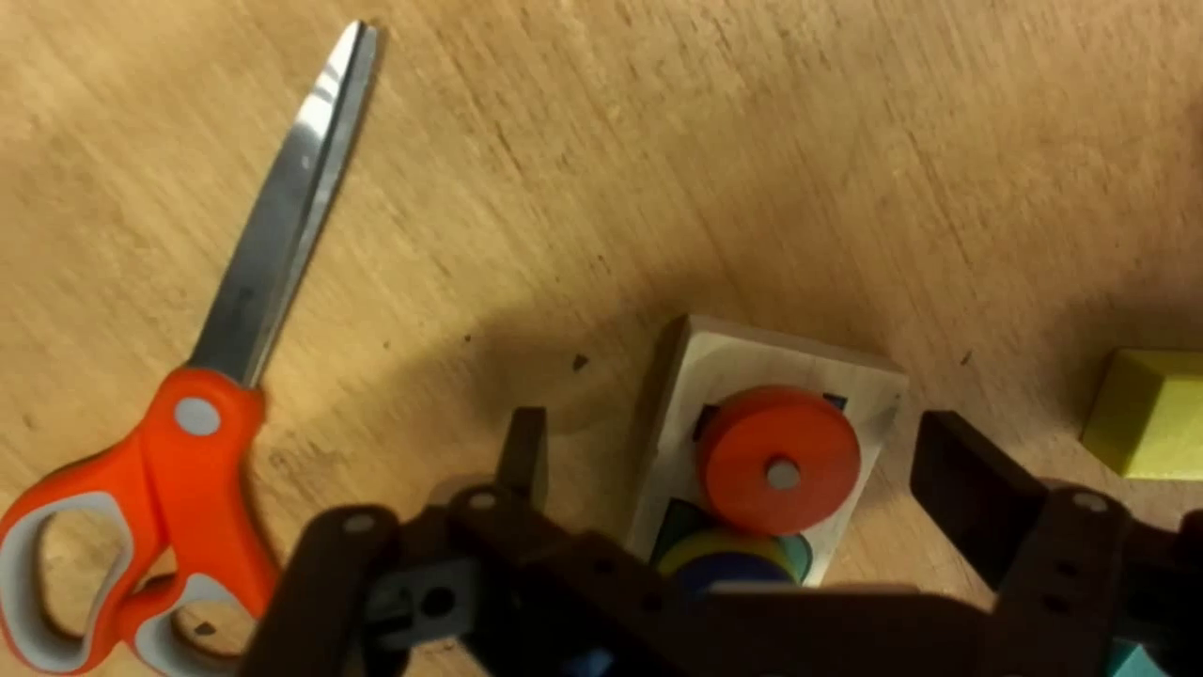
Q1. Going to the orange circle after the yellow block seen at column 1142, row 435, would the gripper head right or left?
A1. left

Q2. If the arm must approach the yellow block seen at column 1142, row 435 from the side without crossing over the orange circle in the image, should it come from the right or left?
A2. right

